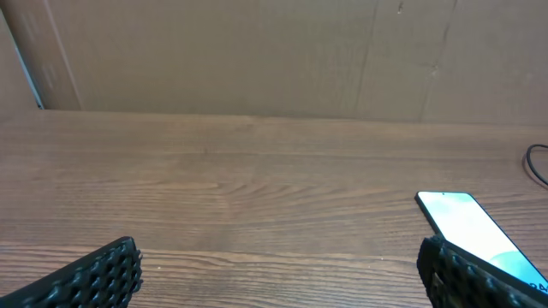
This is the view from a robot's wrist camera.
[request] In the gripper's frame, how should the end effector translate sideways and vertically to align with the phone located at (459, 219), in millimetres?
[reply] right by 226 millimetres, down by 148 millimetres
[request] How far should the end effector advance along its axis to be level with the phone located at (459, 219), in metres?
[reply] 0.198 metres
